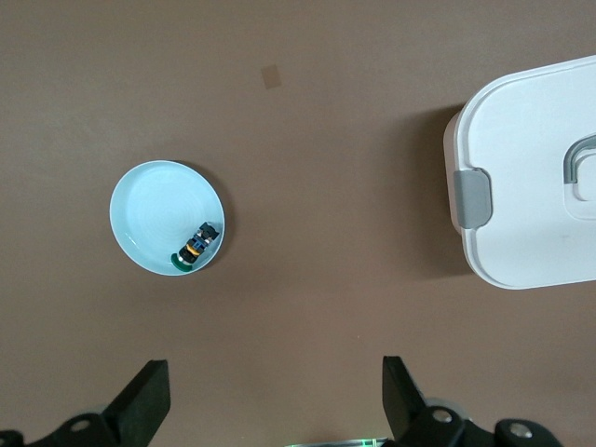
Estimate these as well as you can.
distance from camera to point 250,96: 0.525 m.
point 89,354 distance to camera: 0.657 m.
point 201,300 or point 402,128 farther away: Point 201,300.
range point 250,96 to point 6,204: 0.449 m.
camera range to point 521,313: 0.574 m.
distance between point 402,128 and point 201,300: 0.424 m.
